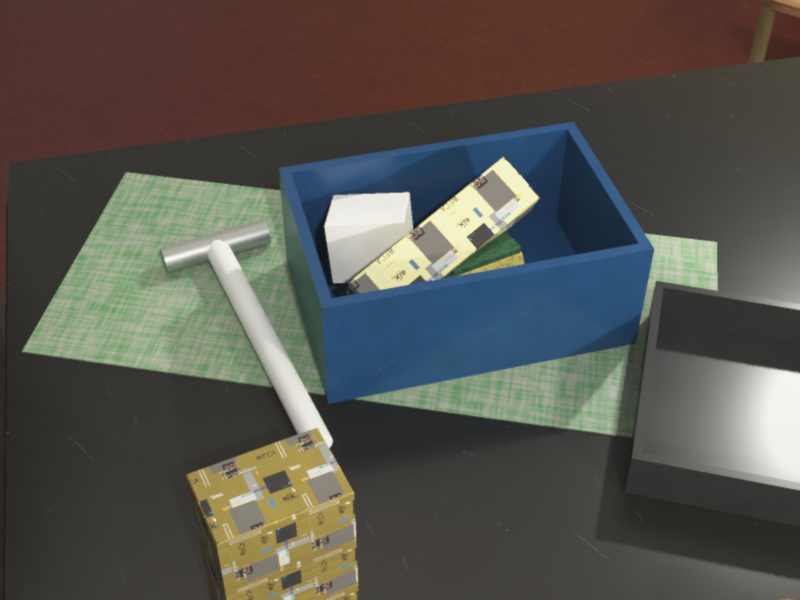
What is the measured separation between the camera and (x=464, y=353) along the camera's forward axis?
3.494 feet

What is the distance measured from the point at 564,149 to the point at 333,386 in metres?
0.35

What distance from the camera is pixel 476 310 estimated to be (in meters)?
1.03

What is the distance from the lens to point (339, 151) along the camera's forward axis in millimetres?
1343

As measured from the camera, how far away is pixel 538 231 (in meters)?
1.23

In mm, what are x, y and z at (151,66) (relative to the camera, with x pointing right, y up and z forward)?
(-602, 566, 2841)

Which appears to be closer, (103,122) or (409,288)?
(409,288)

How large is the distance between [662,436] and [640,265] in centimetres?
15.2

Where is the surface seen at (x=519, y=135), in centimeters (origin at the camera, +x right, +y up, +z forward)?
(11.8, 16.3, 115.9)

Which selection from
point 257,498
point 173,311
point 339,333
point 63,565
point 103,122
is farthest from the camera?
point 103,122

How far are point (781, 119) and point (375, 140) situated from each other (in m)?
0.48

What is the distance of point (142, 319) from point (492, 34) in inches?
78.46

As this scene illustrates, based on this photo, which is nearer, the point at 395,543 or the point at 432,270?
the point at 395,543

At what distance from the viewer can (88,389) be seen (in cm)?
107.8

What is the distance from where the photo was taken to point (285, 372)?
3.468 feet

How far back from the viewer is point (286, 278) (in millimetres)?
1185

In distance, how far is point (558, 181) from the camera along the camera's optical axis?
1211 mm
